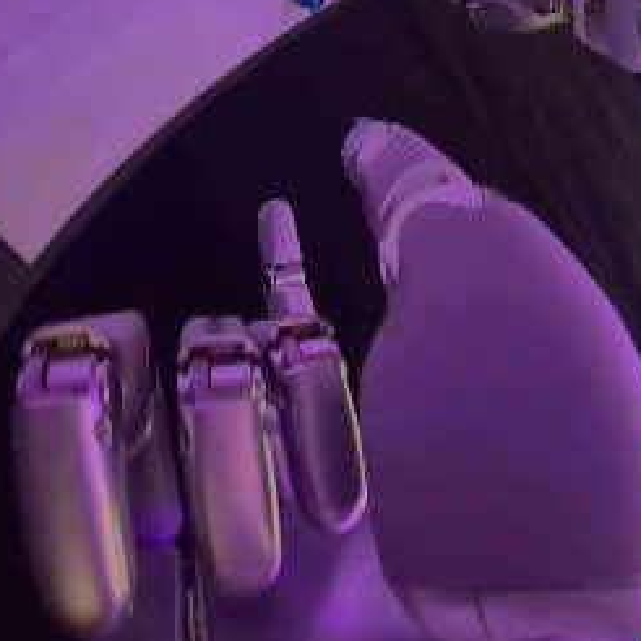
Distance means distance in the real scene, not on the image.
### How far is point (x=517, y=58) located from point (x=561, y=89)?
24.1 cm

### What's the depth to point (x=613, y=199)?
94.8 cm

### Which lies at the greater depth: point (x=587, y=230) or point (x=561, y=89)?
Point (x=561, y=89)

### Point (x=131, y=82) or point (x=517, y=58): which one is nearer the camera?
Point (x=131, y=82)

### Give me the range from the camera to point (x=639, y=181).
105.3 cm

